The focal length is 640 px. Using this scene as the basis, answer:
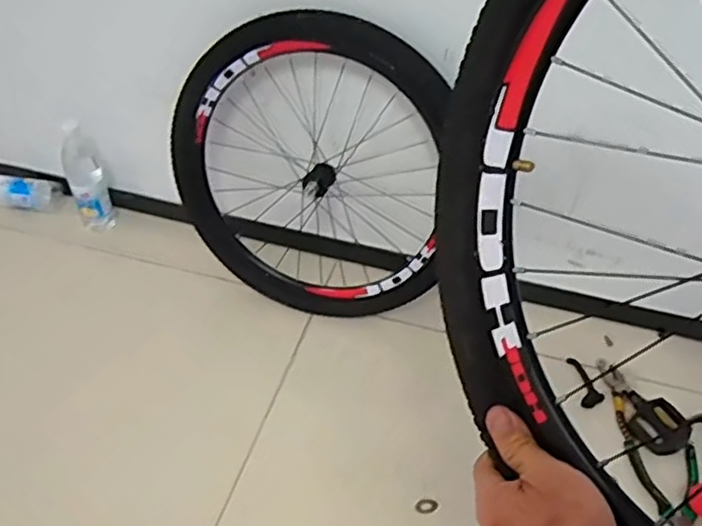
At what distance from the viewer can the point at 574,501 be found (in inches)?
15.07

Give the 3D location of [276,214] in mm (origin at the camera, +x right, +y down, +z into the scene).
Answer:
(-151, -99, 1318)

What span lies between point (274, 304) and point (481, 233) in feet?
2.693

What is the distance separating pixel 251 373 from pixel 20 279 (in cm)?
48.8

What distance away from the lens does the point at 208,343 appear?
1203 mm

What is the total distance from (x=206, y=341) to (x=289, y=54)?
53.8 centimetres

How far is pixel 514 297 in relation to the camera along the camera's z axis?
17.12 inches

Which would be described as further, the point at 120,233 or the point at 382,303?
the point at 120,233

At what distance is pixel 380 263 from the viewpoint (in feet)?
4.077

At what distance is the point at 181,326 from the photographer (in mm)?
1214

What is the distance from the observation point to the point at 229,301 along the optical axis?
1224 mm

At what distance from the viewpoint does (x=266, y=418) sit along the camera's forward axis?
1106mm

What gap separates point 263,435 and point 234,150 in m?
0.483

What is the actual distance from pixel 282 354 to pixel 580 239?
22.50 inches

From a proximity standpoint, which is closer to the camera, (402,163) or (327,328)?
(402,163)

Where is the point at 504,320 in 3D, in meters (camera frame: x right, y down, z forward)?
(0.105, 0.040, 0.437)

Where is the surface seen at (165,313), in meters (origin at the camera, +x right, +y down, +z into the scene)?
(-0.346, 0.095, 1.228)

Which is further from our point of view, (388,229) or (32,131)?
(32,131)

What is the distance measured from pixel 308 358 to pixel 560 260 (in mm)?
490

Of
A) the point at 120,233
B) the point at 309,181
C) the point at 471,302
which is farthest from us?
the point at 120,233

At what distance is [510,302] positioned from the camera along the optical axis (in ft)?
1.425

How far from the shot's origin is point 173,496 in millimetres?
1040

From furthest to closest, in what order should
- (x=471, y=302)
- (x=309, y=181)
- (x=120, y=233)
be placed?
(x=120, y=233)
(x=309, y=181)
(x=471, y=302)
